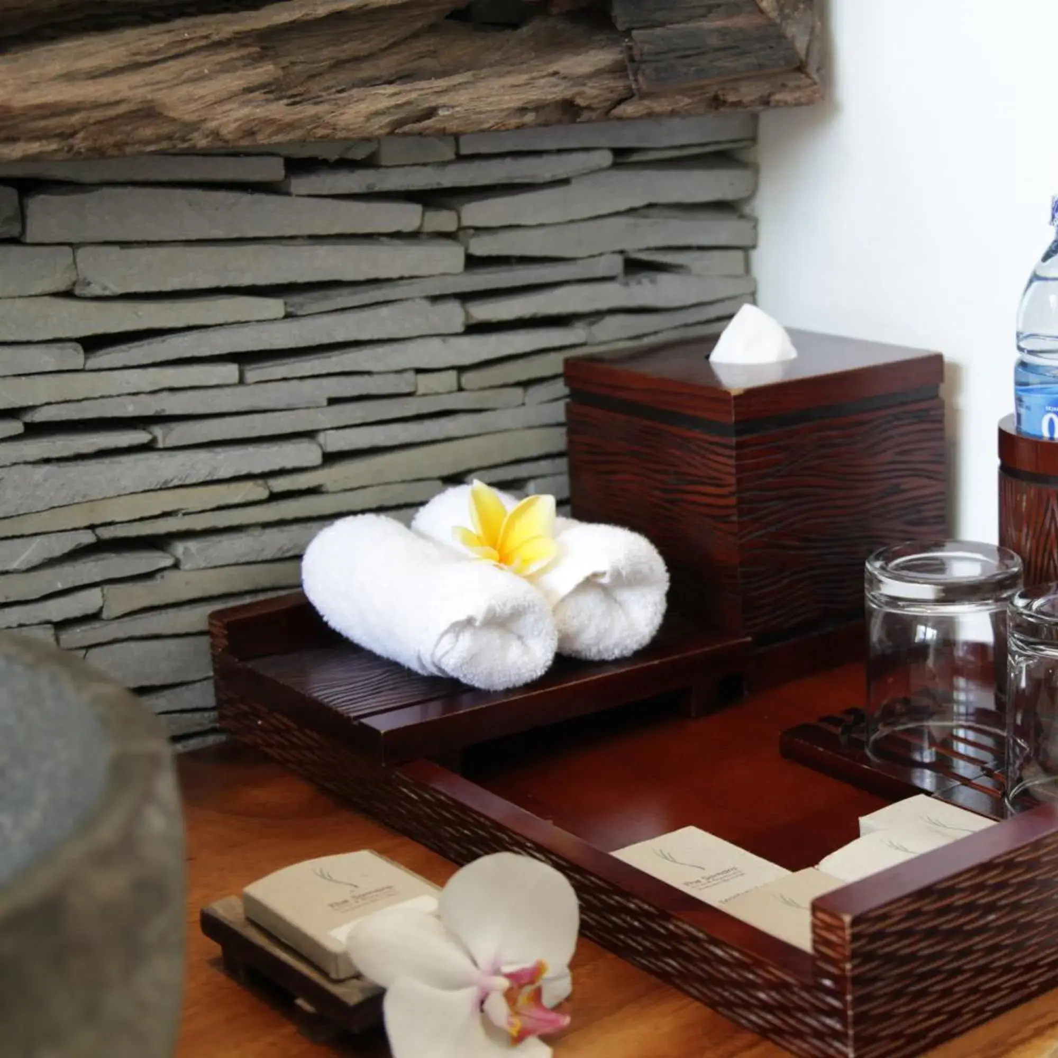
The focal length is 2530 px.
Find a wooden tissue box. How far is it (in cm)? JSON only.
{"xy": [765, 478], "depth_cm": 117.3}
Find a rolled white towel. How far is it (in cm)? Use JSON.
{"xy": [427, 603], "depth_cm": 108.2}
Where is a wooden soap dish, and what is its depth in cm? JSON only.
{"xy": [291, 974], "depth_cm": 91.6}
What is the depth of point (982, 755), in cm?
107.7
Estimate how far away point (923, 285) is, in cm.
126.4
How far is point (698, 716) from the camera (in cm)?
116.7
